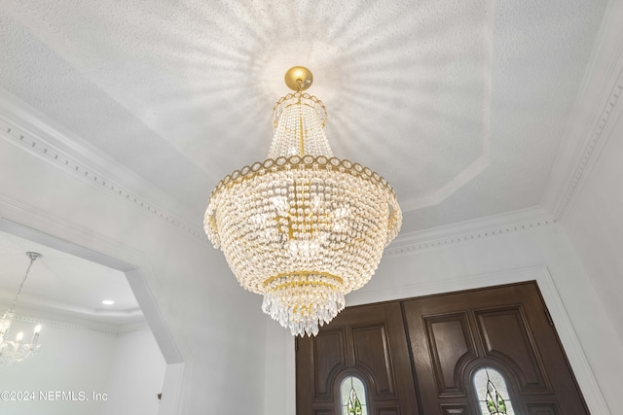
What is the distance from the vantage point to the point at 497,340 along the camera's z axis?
191cm

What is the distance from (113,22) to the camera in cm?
108

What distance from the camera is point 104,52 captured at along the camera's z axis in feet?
3.81

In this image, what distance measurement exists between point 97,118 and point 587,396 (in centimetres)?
272

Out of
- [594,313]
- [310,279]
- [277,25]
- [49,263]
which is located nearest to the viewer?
[310,279]

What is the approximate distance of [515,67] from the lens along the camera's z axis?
4.08 ft

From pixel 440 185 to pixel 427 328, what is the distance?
0.94m

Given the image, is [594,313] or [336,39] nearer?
[336,39]

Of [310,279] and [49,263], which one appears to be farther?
[49,263]

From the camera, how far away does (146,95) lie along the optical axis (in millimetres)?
1336

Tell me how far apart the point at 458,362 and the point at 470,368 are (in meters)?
0.07

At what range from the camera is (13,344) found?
3.36 meters

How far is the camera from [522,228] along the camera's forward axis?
2.13 meters

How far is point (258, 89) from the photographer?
1365 millimetres

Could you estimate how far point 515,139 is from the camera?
1.56m

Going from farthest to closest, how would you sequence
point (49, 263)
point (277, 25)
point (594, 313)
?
point (49, 263) > point (594, 313) > point (277, 25)

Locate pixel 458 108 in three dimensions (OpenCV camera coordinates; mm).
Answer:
(666, -449, 1442)

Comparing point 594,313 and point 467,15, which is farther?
point 594,313

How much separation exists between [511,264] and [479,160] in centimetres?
81

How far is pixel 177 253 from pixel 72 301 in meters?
2.83

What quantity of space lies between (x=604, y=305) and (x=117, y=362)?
212 inches

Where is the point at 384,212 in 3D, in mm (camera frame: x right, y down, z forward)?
(236, 16, 1024)

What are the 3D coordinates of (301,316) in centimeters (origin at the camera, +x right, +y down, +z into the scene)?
(-3, 34, 99)
